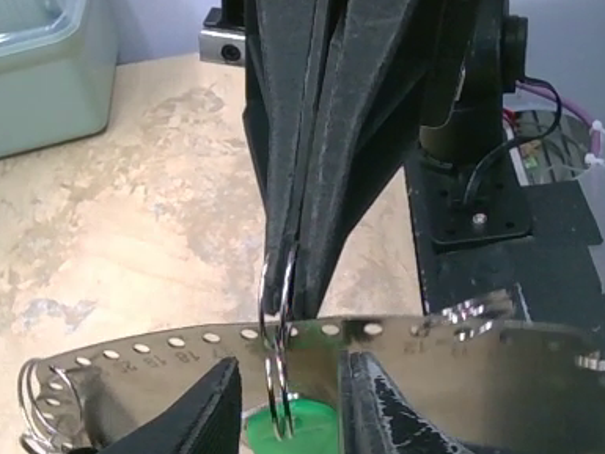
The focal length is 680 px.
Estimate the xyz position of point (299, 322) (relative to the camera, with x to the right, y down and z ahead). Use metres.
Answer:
(-0.001, 0.021, 0.150)

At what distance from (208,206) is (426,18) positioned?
400 millimetres

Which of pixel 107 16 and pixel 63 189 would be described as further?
pixel 107 16

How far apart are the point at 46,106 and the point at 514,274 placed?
1.419 feet

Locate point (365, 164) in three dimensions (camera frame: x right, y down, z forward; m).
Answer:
(0.016, -0.015, 0.168)

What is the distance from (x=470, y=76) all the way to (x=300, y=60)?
0.298 m

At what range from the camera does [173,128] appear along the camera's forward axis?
0.644m

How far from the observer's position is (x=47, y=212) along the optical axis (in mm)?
586

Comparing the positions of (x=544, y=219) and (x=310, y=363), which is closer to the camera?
(x=310, y=363)

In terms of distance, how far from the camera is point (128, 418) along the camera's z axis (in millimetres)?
187

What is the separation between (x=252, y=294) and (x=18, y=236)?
22.7 cm

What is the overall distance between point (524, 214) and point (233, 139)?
0.892 feet

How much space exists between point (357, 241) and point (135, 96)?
32.4 cm

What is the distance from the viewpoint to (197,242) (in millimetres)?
525

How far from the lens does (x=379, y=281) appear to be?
0.461m

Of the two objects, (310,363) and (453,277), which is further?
(453,277)

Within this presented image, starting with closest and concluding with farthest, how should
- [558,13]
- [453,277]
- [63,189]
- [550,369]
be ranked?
[550,369]
[453,277]
[63,189]
[558,13]

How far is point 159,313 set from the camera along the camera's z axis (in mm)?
479

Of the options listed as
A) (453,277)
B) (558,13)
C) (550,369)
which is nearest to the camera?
(550,369)

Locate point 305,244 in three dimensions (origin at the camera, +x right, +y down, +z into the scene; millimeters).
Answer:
(1, 4, 144)

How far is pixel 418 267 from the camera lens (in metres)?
0.464

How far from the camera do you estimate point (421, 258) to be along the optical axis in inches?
18.33

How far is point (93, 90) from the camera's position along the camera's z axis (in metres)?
0.631
